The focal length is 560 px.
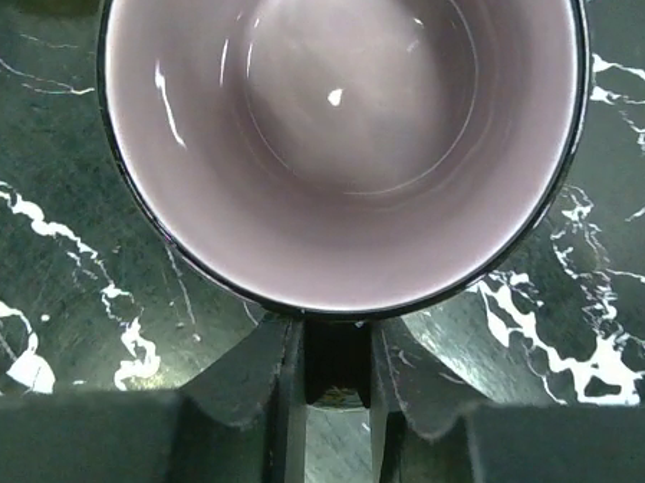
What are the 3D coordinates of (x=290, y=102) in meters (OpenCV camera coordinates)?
(-0.008, -0.034, 0.137)

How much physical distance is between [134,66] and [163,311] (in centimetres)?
14.0

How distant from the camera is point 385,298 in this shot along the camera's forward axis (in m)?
0.110

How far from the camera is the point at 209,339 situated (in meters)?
0.232

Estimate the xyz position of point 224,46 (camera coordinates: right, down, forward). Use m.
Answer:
(-0.023, -0.046, 0.132)

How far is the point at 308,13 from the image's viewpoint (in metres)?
0.132

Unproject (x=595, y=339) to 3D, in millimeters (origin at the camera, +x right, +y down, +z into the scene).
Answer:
(119, 43, 239)

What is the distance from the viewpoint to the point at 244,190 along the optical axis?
0.128 m

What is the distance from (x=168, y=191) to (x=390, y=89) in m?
0.058

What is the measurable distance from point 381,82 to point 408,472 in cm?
9.2

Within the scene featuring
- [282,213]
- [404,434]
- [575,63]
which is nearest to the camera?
[404,434]

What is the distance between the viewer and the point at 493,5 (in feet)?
0.364

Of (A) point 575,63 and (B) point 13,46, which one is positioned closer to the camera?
(A) point 575,63

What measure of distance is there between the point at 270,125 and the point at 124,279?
11.9cm

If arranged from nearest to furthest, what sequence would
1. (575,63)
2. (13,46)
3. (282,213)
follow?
(575,63) → (282,213) → (13,46)

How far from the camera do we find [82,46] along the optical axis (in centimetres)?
22.1

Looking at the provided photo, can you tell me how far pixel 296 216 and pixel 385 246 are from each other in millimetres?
22

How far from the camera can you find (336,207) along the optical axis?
13.7 centimetres

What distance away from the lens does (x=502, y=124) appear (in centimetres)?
11.5

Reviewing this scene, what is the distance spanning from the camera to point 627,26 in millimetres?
229

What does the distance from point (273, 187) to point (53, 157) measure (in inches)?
5.18

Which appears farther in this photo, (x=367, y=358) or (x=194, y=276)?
(x=194, y=276)

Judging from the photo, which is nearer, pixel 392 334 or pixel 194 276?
pixel 392 334
